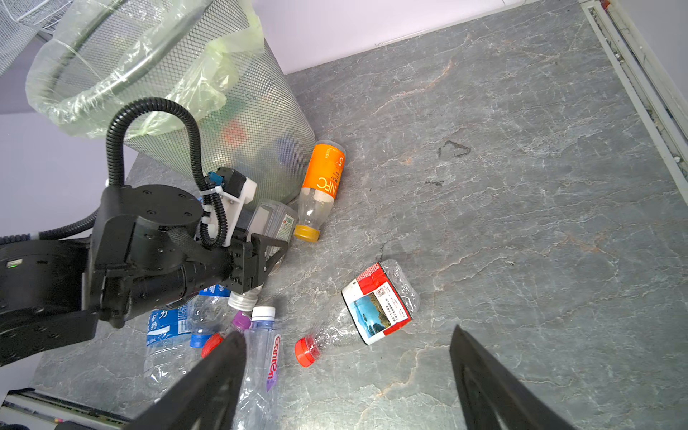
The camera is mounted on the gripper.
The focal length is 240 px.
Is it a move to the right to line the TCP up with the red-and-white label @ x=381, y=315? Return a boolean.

true

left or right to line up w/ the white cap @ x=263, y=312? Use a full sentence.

The white cap @ x=263, y=312 is positioned to the gripper's left.

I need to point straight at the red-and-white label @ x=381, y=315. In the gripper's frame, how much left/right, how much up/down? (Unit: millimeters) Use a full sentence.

The in-plane displacement from the gripper axis to the red-and-white label @ x=381, y=315 amounts to 43 mm to the right and 155 mm down.

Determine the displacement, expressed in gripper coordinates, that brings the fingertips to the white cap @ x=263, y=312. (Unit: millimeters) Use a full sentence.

The fingertips will meet the white cap @ x=263, y=312 after a gripper-frame move of 120 mm to the left, 201 mm down and 191 mm forward.

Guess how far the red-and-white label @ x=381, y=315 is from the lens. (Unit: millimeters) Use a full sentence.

The picture puts the red-and-white label @ x=381, y=315 at a depth of 293 mm.

